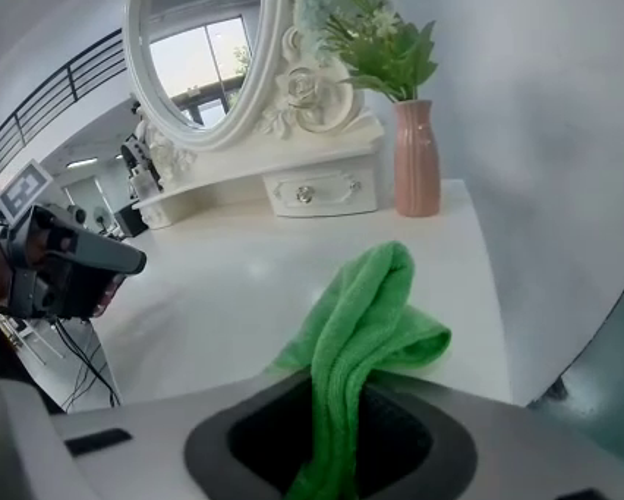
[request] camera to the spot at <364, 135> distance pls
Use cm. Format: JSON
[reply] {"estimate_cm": 33.1}
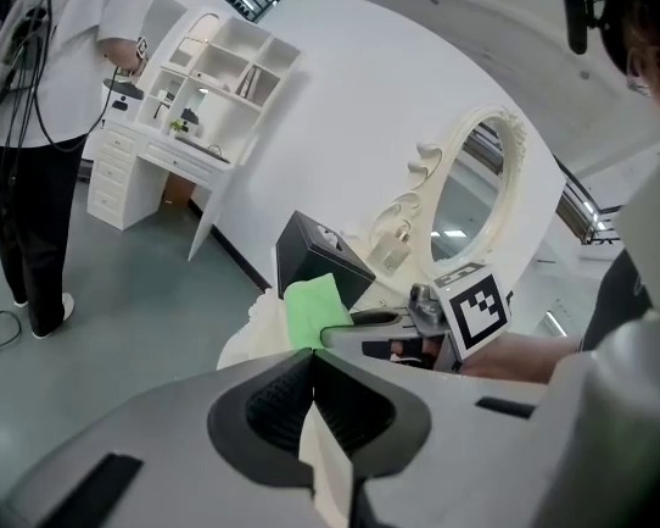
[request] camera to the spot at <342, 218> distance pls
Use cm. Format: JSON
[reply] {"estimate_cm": 125.5}
